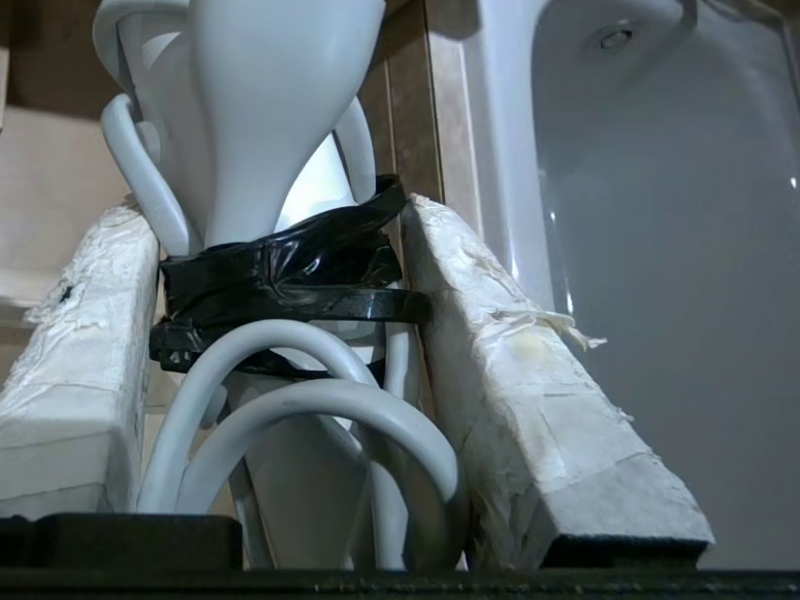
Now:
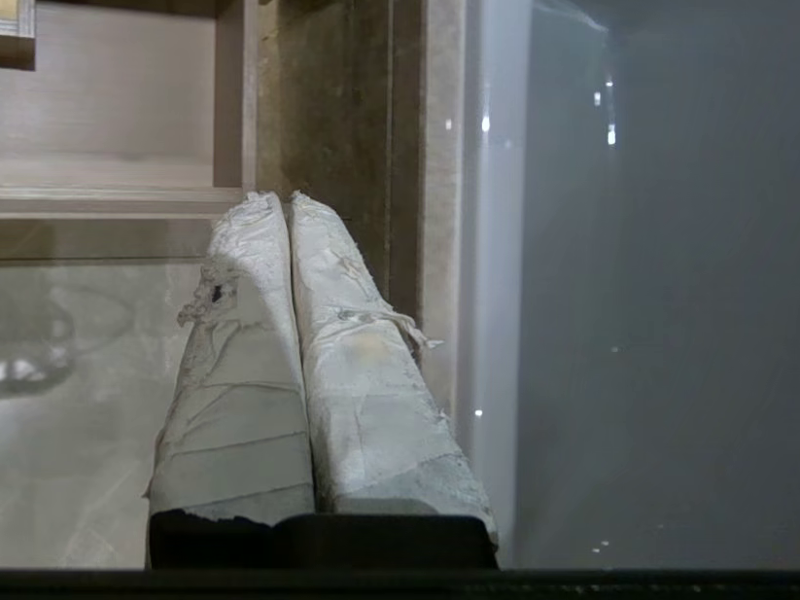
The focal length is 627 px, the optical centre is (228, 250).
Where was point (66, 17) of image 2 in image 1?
[32, 123]
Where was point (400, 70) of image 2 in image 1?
[407, 173]
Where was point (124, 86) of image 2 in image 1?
[91, 199]
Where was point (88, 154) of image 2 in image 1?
[46, 272]
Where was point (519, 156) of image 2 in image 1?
[546, 260]
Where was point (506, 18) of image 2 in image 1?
[511, 123]
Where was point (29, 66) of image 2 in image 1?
out of view
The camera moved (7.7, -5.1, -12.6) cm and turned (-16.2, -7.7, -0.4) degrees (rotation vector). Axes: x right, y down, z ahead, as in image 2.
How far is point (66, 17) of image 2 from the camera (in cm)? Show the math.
In image 1: (32, 123)
Lens distortion: small
With the camera's turn undone = (32, 123) rotated by (16.2, 7.7, 0.4) degrees = (108, -72)
Shift in y = -72 - 17 = -89 px
Pixels from centre = -72 - 250 = -322 px
Depth = (focal length * move down - pixels from centre * move ahead) / shift = (627 * (-5.1) - (-322) * (-12.6)) / (-89) = (-3197.7 - 4057.2) / (-89) = -7254.9 / (-89) = 81.5 cm
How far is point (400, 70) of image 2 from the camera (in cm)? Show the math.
In image 1: (407, 173)
Lens distortion: small
With the camera's turn undone = (407, 173) rotated by (16.2, 7.7, 0.4) degrees = (524, -27)
Shift in x = 524 - 400 = 124 px
Pixels from centre = 524 - 228 = 296 px
Depth = (focal length * move right - pixels from centre * move ahead) / shift = (627 * 7.7 - 296 * (-12.6)) / 124 = (4827.9 - (-3729.6)) / 124 = 8557.5 / 124 = 69.0 cm
